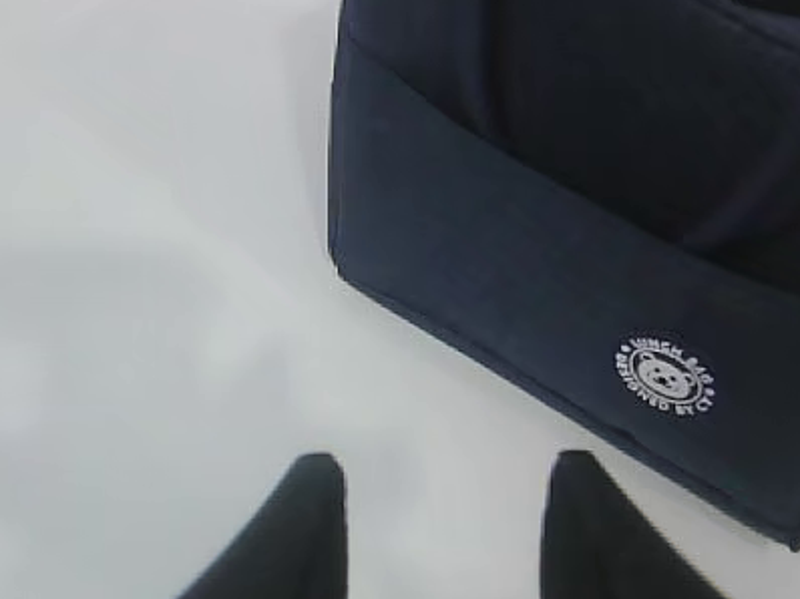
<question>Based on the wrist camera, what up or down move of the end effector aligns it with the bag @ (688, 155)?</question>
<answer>30 mm up</answer>
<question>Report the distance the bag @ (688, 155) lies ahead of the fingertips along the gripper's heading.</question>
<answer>roughly 74 mm</answer>
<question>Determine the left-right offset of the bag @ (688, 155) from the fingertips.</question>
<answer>44 mm to the right</answer>
